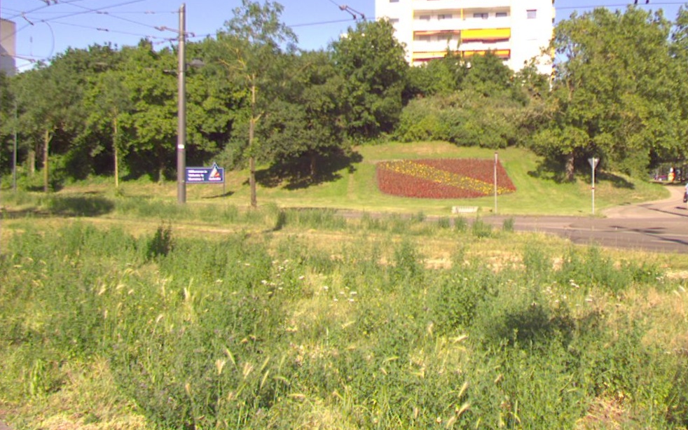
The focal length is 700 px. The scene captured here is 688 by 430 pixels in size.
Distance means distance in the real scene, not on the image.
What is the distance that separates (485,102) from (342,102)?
12.4 meters

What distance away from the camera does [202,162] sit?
188 feet

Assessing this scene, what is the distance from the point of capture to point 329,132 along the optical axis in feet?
153

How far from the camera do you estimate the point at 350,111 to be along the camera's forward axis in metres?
47.1

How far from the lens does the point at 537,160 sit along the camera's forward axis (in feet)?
166

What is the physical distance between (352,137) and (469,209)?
62.2 ft

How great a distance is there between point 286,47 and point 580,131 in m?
26.2

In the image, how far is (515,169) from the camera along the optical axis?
4875 centimetres

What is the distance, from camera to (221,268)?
8182 mm

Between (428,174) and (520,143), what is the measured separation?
9648 mm

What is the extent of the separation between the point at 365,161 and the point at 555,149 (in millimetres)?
14143

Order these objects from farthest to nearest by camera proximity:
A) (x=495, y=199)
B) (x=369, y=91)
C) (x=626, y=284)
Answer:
(x=369, y=91) > (x=495, y=199) > (x=626, y=284)

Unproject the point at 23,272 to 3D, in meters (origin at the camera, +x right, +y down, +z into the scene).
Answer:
(-3.44, 0.58, 8.03)

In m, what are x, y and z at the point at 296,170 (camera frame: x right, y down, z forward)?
(-3.41, -3.24, 51.79)

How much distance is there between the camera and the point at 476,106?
178 feet

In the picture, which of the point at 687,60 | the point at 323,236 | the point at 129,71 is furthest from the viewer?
the point at 687,60

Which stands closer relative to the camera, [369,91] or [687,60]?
[369,91]

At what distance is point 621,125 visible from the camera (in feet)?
144

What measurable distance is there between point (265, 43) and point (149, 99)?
122ft

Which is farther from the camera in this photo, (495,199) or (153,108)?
(153,108)

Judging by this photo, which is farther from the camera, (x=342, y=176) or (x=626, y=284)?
(x=342, y=176)

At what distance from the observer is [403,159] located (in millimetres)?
51288

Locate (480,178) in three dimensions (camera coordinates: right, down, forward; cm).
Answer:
(922, -242, 4657)
